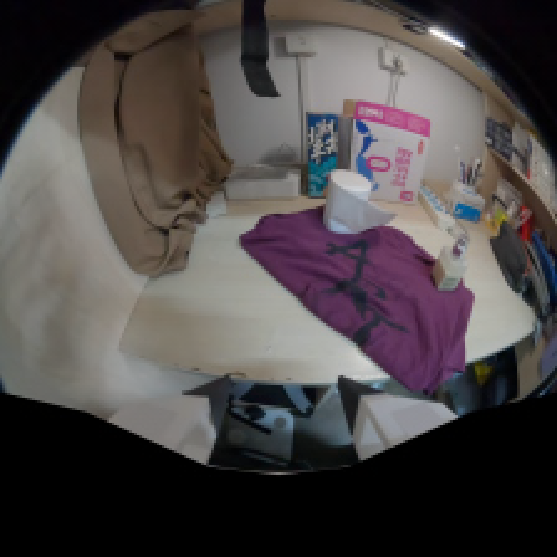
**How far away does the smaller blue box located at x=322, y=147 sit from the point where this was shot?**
44 cm

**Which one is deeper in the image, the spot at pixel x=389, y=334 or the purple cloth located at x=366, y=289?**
the purple cloth located at x=366, y=289

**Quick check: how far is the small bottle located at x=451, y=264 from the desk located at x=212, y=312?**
40 cm

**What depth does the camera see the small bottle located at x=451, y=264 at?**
28 cm

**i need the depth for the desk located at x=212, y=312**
33 cm

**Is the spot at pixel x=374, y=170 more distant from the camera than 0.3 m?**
yes

